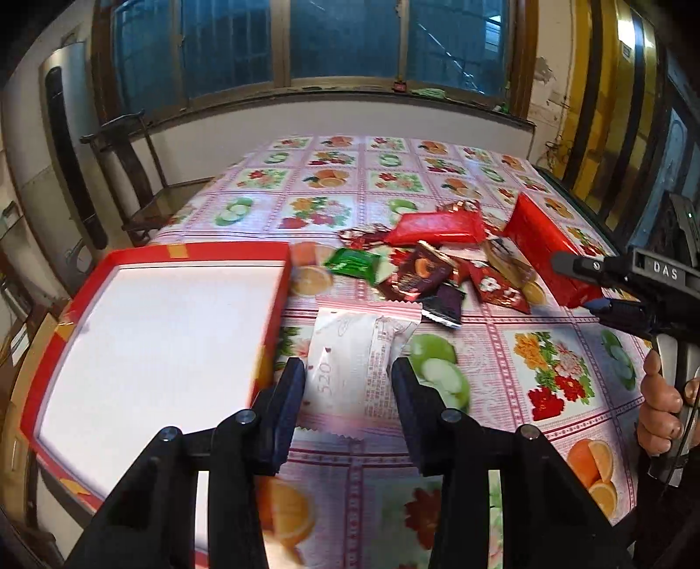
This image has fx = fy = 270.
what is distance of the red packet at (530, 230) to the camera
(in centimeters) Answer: 18.2 cm
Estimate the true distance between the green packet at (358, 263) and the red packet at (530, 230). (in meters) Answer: 0.163 m
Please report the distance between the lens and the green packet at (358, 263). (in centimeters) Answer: 25.9 cm
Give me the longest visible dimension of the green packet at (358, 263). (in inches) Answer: 1.9 in
